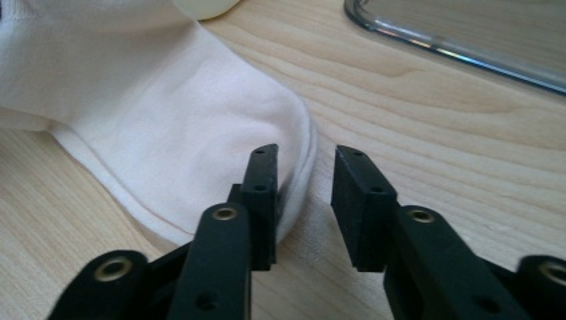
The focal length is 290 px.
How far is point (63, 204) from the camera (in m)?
0.125
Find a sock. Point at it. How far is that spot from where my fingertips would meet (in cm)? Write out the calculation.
Where the fingertips would meet: at (305, 176), depth ≈ 11.2 cm
Sock: at (123, 80), depth ≈ 13.5 cm
Forward = object depth − fingertip depth = 13.5 − 11.2 = 2.3 cm
Right of the fingertips ≈ -8.3 cm
Down from the fingertips ≈ -4.3 cm
Straight-line distance = √(forward² + right² + down²) = √(2.3² + (-8.3)² + (-4.3)²) = 9.6 cm
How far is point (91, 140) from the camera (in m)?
0.131
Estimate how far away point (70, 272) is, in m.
0.110
